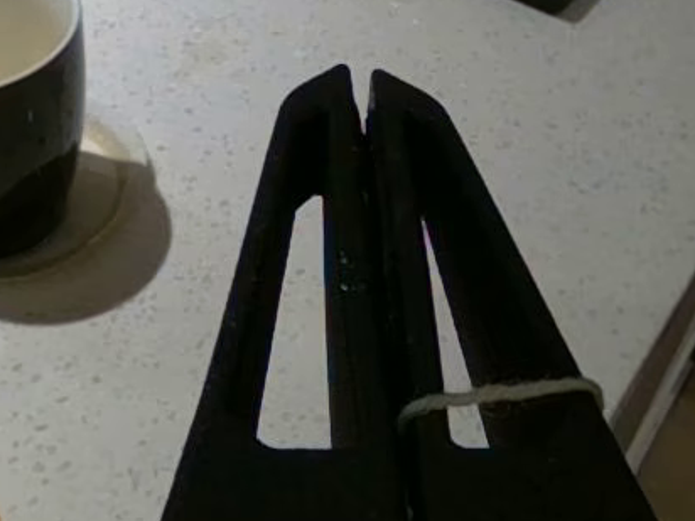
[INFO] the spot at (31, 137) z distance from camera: 0.379 m
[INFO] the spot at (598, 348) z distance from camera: 0.425 m
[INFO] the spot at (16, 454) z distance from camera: 0.367 m
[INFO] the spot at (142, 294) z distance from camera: 0.419 m
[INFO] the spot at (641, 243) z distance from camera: 0.466 m
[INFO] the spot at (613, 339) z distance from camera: 0.429 m
